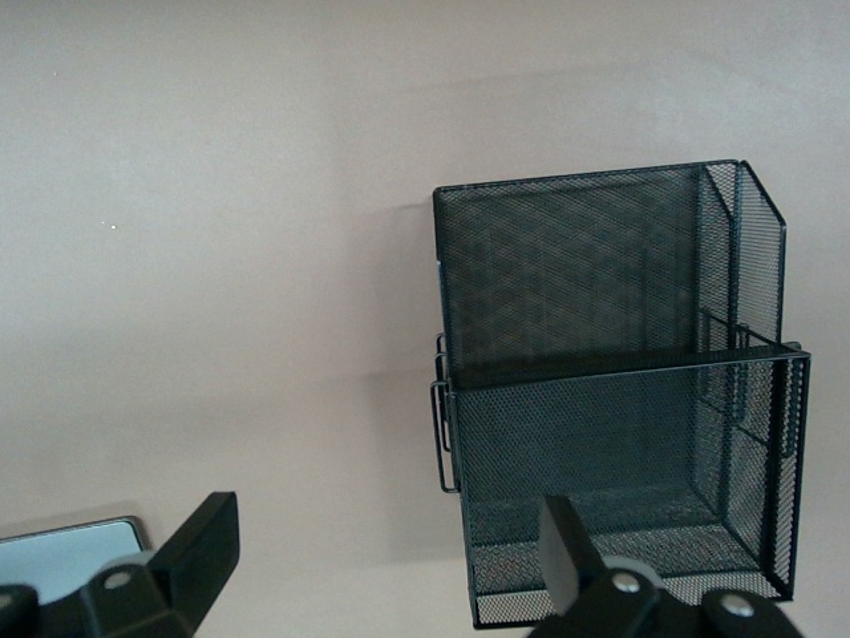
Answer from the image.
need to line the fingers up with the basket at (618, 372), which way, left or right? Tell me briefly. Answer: Right, I think.
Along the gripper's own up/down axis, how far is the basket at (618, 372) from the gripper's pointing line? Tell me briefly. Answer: Looks like 0.5cm up.
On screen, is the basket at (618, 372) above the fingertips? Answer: Yes.
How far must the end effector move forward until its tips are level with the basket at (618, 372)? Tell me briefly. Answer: 17.5cm forward.
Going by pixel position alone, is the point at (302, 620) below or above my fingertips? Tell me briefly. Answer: In the camera image, the point at (302, 620) is below the fingertips.
